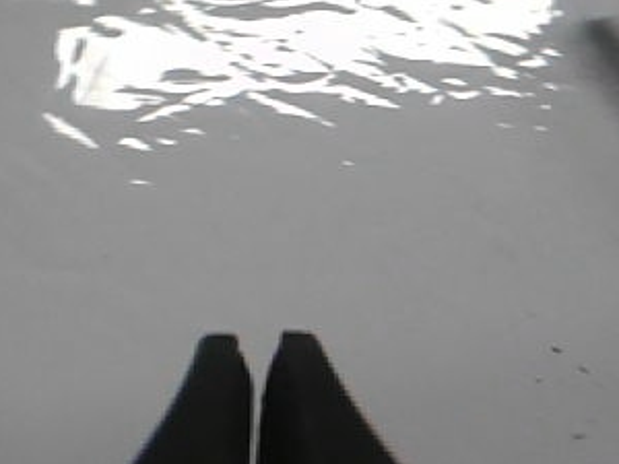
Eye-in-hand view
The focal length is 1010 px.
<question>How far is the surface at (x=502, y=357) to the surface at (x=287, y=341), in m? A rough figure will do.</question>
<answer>0.14 m</answer>
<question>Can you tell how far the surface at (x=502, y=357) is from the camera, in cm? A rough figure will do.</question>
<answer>24 cm</answer>
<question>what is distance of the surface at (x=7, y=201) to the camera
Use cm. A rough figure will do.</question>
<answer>22 cm</answer>
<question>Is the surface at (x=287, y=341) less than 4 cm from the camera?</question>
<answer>no</answer>
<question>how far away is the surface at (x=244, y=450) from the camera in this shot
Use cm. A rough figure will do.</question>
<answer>9 cm</answer>
